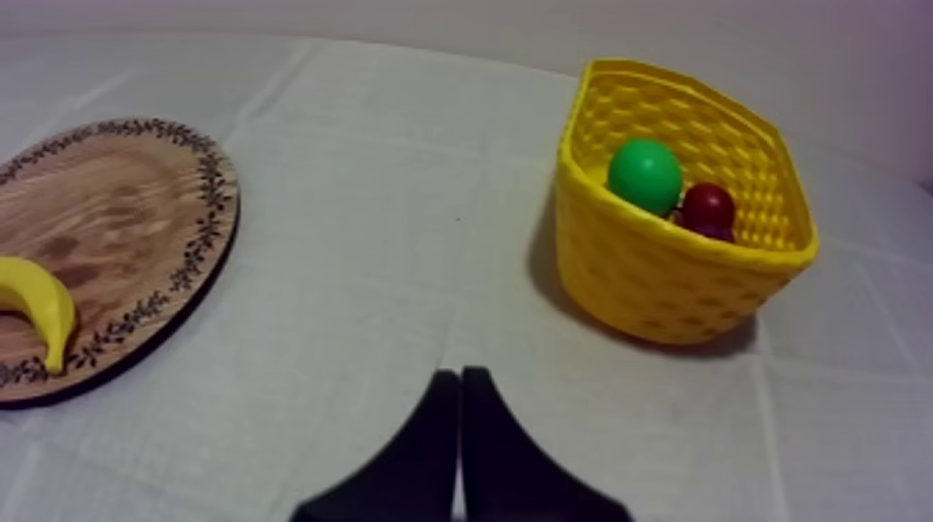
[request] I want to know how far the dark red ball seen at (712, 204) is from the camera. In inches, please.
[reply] 16
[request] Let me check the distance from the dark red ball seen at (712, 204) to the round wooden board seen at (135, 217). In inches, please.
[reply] 18
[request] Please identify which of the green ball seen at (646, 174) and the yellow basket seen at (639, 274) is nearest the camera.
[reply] yellow basket
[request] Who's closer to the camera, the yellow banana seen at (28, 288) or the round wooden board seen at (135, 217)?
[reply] yellow banana
